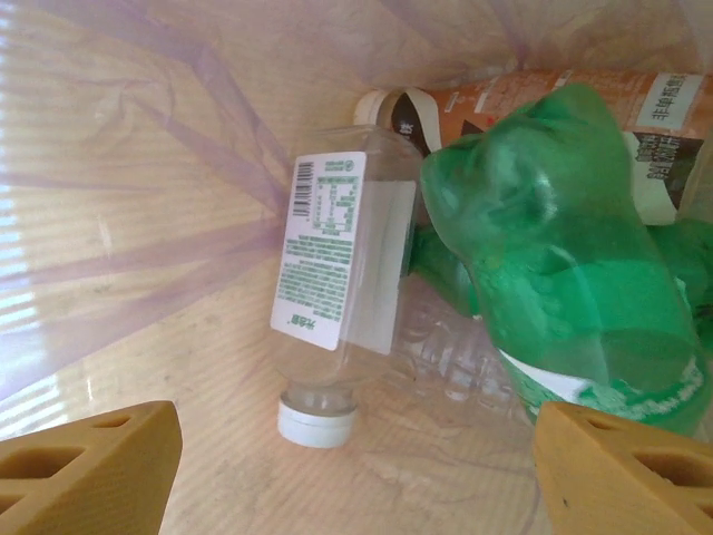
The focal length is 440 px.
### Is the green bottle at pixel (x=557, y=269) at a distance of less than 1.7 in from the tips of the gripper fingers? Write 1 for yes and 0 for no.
0

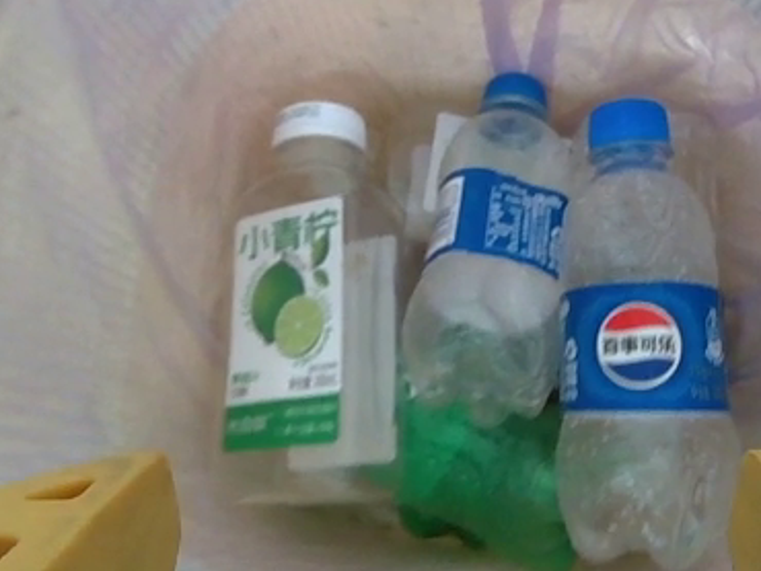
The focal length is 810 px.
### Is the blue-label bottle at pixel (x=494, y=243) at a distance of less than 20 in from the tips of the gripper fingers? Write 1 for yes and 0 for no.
1

